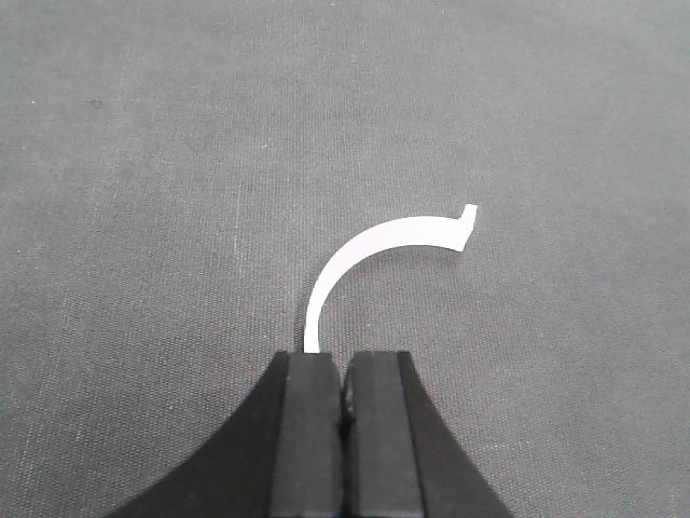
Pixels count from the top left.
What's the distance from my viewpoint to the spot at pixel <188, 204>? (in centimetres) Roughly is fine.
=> 36cm
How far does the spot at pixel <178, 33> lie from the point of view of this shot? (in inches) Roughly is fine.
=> 18in
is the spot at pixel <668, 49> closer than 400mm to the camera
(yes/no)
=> no
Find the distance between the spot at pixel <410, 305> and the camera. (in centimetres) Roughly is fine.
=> 35cm
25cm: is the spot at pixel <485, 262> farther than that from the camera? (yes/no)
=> yes
